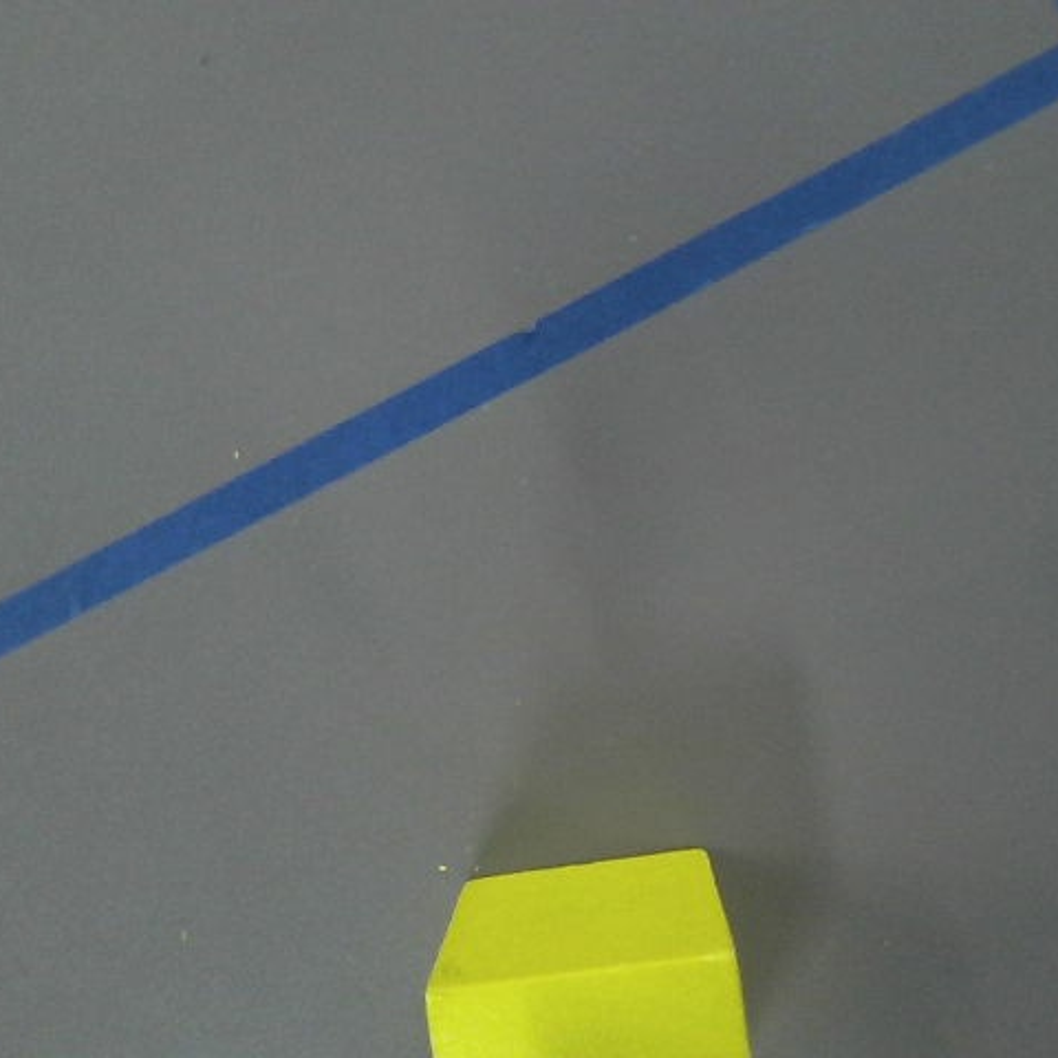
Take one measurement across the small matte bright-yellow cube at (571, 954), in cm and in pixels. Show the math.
Real size ≈ 4.5 cm
Edges: (439, 954), (735, 954)
Size in pixels = 735 - 439 = 296 px
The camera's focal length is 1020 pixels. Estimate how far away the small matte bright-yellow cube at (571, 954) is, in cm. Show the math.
Distance = focal length · real size / size in pixels = 1020 · 4.5 / 296 = 15.5 cm
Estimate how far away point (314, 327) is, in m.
0.184
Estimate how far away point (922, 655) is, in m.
0.190
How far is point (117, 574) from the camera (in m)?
0.187
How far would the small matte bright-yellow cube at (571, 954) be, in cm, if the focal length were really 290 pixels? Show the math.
Distance = focal length · real size / size in pixels = 290 · 4.5 / 296 = 4.4 cm
